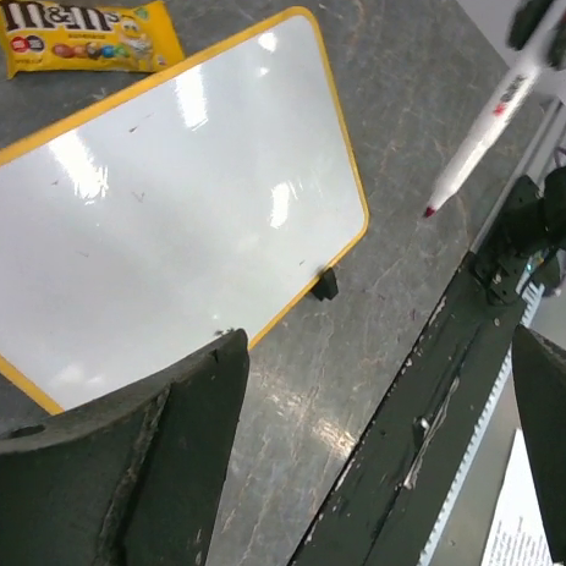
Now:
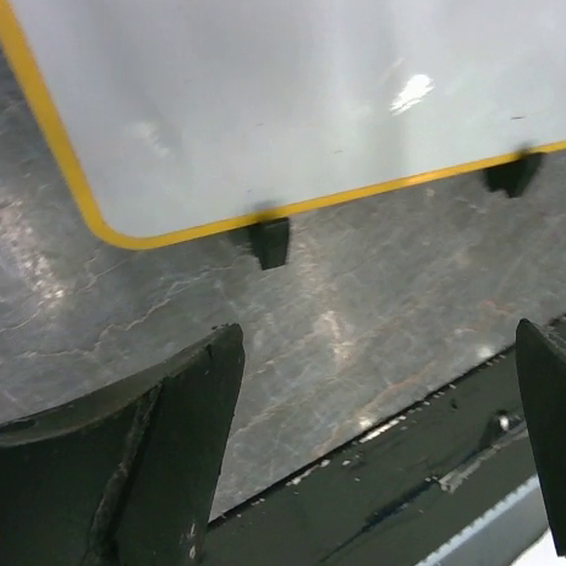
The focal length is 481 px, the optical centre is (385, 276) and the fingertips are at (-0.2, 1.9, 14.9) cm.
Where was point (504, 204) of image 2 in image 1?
[335, 301]
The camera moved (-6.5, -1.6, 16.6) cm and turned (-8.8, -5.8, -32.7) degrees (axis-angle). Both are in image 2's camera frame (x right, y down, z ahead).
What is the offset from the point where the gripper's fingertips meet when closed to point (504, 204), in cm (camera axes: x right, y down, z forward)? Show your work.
Same point in image 1: (335, 301)
Lens distortion: small
With the camera's turn undone = (335, 301) rotated by (8.8, 5.8, 32.7) degrees = (396, 213)
Disparity in x = 396 - 504 = -108 px
Pixels from centre = 396 - 385 = 11 px
Depth = (focal length × move right - pixels from centre × move ahead) / disparity = (481 × (-6.5) - 11 × 16.6) / (-108) = (-3126.5 - 182.6) / (-108) = -3309.1 / (-108) = 30.6 cm
Right of the camera = (x - centre x) × depth / focal length = (504 - 385) × 30.6 / 481 = 7.6 cm
Down from the camera = (y - centre y) × depth / focal length = (204 - 276) × 30.6 / 481 = -4.6 cm
Offset = (right, down, depth) - fingertips = (7.6, -4.6, 30.6) - (-0.2, 1.9, 14.9) = (7.8, -6.5, 15.7) cm
Would the fingertips close on that exact spot? no
